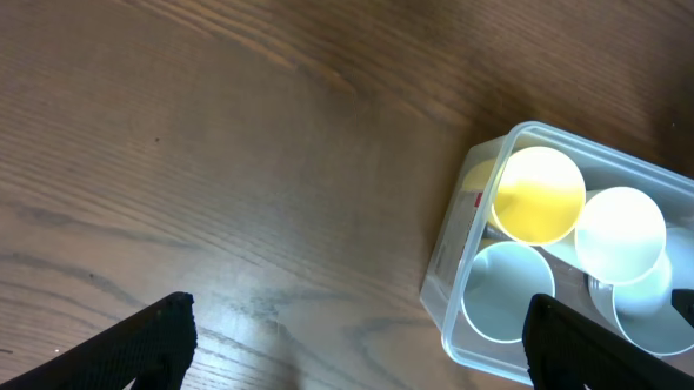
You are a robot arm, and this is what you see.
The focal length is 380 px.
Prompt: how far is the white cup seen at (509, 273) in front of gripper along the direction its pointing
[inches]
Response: 7.2 in

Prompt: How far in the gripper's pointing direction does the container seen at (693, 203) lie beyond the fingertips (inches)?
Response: 8.5 in

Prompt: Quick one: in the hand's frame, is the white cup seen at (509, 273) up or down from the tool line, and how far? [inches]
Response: Down: 5.5 in

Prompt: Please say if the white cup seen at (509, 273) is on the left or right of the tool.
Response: Right

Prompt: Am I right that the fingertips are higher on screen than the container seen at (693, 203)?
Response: No

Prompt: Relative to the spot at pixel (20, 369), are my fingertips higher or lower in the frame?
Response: Higher

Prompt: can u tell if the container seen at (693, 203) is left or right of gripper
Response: Right

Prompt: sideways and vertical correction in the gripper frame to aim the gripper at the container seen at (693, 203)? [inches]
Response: Right: 11.6 in and down: 3.5 in

